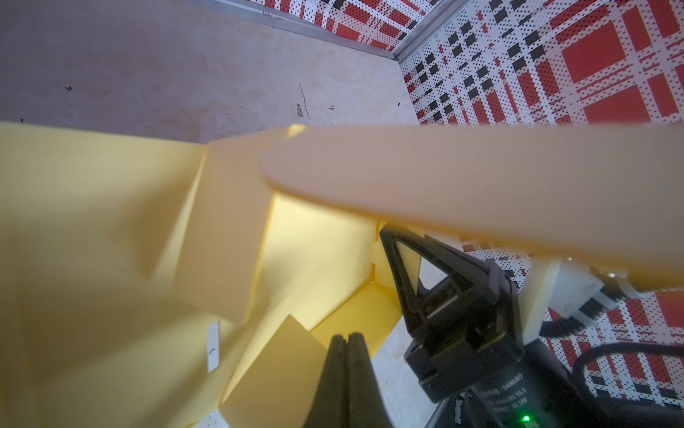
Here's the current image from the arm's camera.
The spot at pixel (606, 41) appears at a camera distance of 437 millimetres.
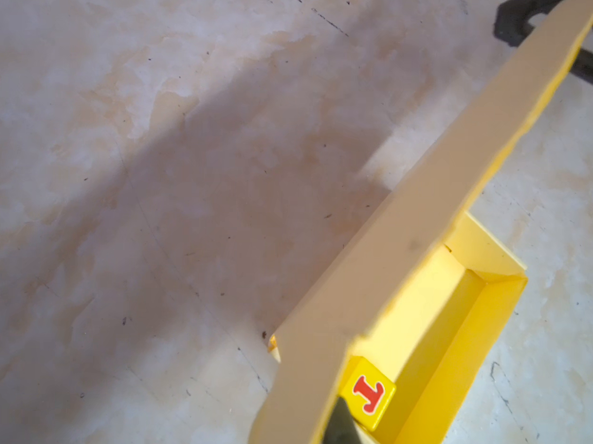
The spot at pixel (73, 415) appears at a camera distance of 184 millimetres.
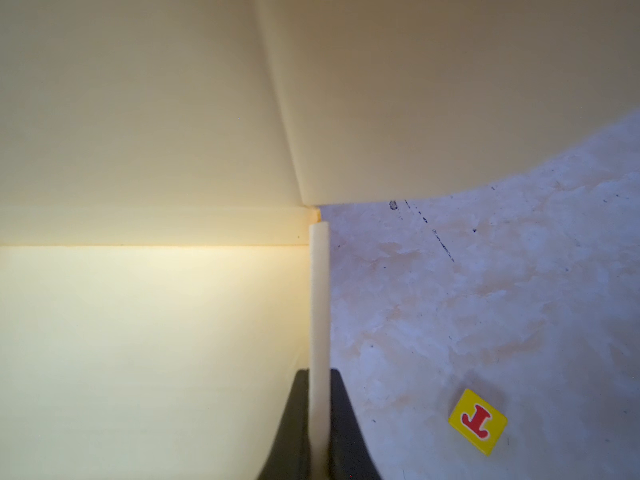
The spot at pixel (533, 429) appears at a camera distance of 206 millimetres.
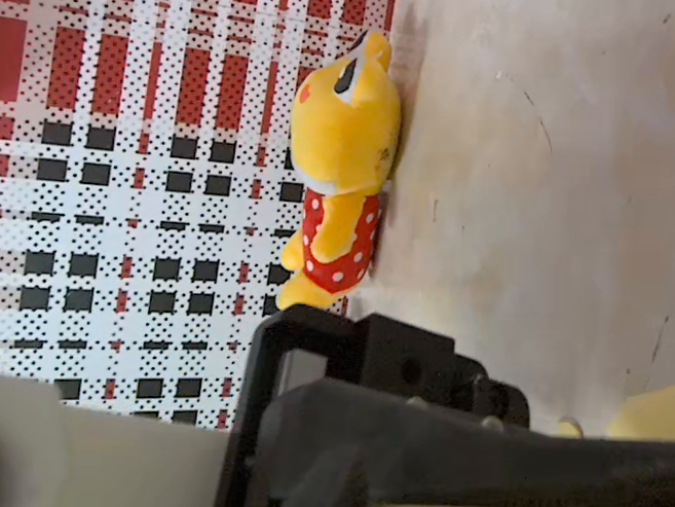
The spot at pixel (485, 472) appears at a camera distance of 120 millimetres.
